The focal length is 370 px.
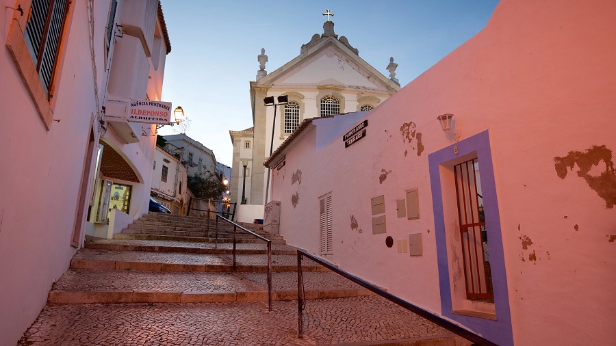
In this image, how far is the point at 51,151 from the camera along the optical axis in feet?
11.2

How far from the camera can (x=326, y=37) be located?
22.2 metres

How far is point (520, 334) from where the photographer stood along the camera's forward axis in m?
3.54

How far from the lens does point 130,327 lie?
3631 mm

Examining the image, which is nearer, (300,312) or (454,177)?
(300,312)

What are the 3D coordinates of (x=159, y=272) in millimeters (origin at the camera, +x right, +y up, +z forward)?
(-2460, -1646, 6109)

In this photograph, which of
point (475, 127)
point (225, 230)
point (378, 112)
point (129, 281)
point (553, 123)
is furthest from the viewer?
point (225, 230)

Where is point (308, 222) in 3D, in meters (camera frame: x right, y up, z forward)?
(0.01, -1.35, 10.09)

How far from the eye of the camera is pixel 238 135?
28.0 metres

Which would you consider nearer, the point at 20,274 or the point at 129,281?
the point at 20,274

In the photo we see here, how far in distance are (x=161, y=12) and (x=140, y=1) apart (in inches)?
169

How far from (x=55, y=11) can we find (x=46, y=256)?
250 cm

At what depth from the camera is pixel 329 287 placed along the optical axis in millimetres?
5988

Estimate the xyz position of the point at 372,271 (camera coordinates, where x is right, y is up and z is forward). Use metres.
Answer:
(1.13, -1.73, 6.48)

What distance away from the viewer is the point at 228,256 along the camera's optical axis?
7.94 meters

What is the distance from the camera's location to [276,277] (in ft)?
21.2

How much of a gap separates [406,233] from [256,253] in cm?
432

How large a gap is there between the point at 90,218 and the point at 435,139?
922 cm

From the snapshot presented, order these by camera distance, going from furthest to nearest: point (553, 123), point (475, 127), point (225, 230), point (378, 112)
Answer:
point (225, 230) → point (378, 112) → point (475, 127) → point (553, 123)

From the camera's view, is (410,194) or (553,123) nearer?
(553,123)

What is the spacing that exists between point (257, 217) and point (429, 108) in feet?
48.3

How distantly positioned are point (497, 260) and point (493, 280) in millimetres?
214

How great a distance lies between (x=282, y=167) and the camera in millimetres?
13180
